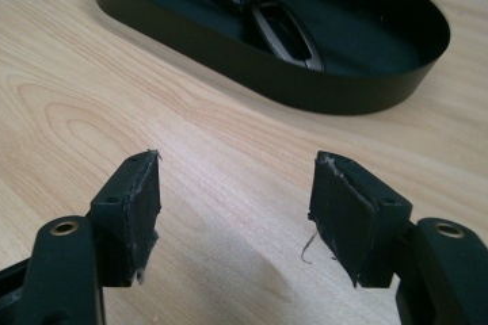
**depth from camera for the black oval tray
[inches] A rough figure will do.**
The distance between the camera and the black oval tray comes out to 9 in.

